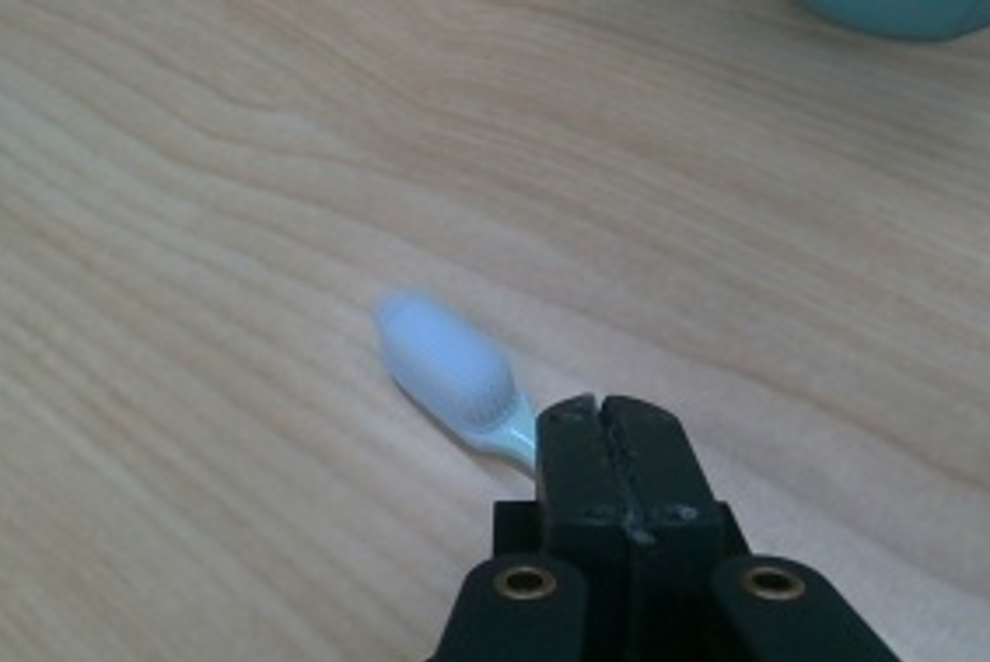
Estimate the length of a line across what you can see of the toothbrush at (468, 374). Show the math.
Actual size: about 1.6 cm
Endpoints: (428, 415), (495, 348)
Size in pixels = sqrt((495 - 428)^2 + (415 - 348)^2) = 95 px
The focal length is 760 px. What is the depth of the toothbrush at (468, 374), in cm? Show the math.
Distance from the camera = focal length * actual size / size in pixels = 760 * 1.6 / 95 = 12.8 cm
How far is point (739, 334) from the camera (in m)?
0.126
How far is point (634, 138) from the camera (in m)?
0.146
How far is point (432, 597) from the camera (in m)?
0.114
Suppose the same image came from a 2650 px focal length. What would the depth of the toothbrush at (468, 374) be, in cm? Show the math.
Distance from the camera = focal length * actual size / size in pixels = 2650 * 1.6 / 95 = 44.6 cm
